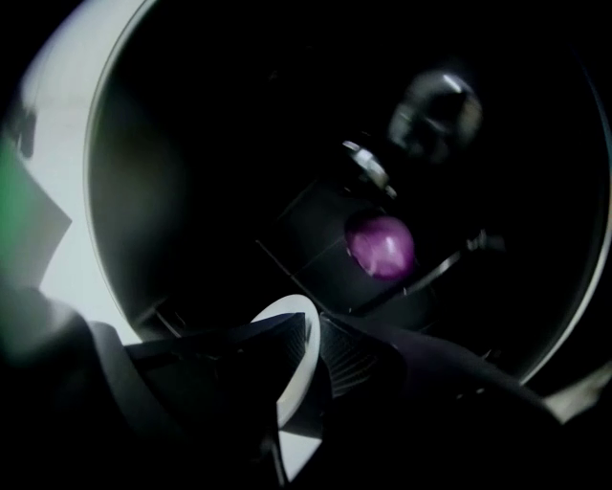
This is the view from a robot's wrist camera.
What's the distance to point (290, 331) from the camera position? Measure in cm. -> About 7.9 cm
